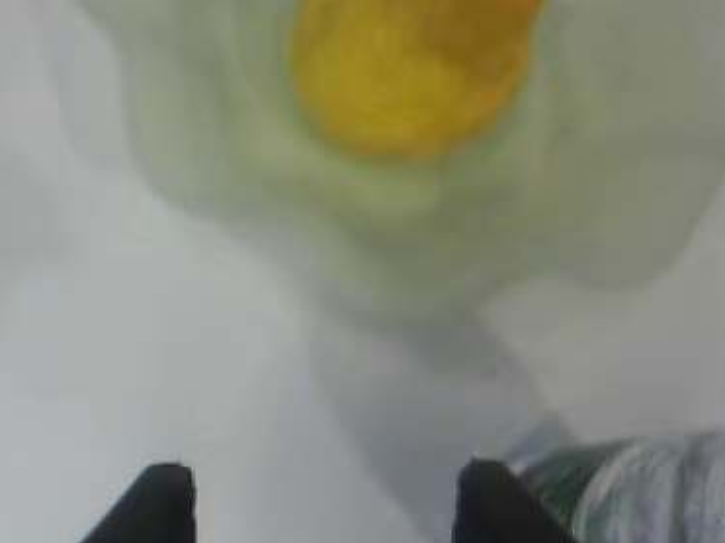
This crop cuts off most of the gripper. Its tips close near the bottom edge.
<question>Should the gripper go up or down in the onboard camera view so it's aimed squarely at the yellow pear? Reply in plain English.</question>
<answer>In the gripper's camera frame, the direction toward the yellow pear is up.</answer>
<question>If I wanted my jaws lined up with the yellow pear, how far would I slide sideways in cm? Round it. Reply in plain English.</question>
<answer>The left/right displacement of the yellow pear relative to the tool tip is 3 cm to the right.</answer>
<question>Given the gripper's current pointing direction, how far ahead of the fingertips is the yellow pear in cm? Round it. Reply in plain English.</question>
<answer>The approach-axis offset between the TCP and the yellow pear is 17 cm.</answer>
